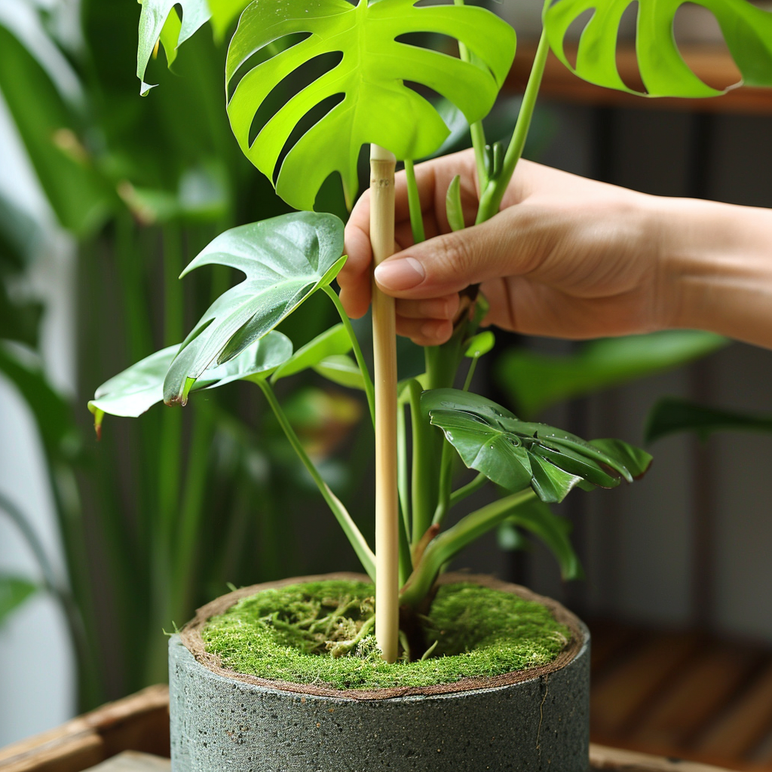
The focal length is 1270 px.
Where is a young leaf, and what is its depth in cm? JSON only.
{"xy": [525, 448], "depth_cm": 53.6}
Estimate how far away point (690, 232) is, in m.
0.725
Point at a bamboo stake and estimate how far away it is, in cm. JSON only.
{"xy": [385, 403], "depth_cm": 58.0}
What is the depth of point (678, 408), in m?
0.760
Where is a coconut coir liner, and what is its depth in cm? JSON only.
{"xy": [313, 689], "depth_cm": 52.7}
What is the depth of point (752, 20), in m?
0.576
